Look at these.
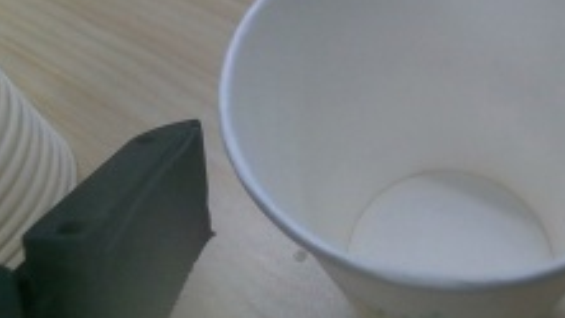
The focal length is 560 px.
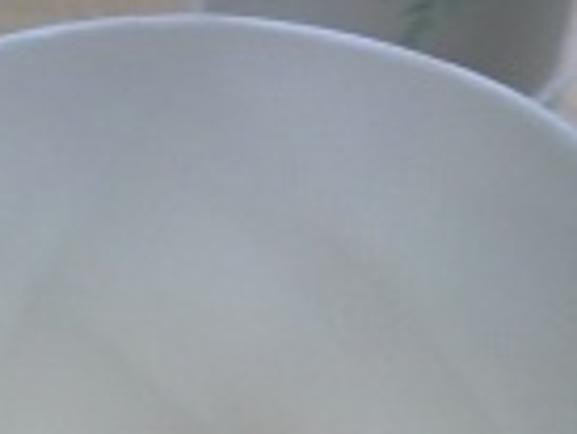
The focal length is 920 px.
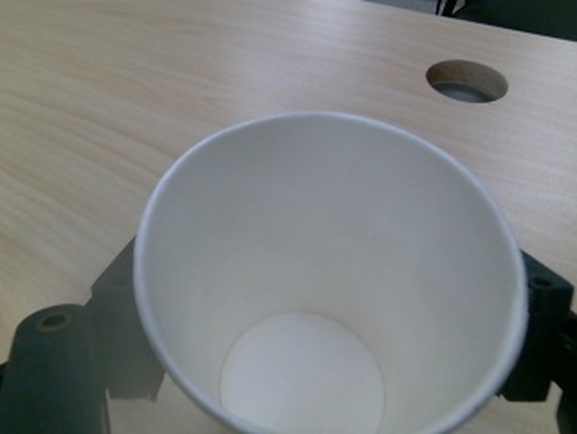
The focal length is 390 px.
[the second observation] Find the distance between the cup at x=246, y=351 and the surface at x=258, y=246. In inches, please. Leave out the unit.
0.5
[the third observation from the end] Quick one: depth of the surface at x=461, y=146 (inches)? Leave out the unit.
5.7
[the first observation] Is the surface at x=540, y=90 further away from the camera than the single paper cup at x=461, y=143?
No.
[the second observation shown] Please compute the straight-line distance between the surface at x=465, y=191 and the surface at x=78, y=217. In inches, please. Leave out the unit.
1.5
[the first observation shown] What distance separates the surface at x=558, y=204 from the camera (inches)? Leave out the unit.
5.0
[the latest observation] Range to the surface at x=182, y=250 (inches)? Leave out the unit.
3.2
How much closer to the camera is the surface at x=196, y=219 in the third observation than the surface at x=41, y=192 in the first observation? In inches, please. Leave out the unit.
3.5
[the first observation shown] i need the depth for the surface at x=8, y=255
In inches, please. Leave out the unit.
6.5
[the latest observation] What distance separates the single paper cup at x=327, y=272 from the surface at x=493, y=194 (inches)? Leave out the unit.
4.7
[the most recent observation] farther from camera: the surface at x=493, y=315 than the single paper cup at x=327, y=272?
No.
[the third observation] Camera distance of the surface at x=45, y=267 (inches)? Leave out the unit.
6.4
